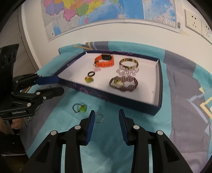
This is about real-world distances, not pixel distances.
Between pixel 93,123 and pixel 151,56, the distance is 0.325 meters.
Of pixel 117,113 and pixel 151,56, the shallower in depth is pixel 117,113.
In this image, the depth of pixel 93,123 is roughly 0.099 meters.
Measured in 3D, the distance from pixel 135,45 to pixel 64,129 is 0.367 meters.
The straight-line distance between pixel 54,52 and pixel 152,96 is 0.835 meters.
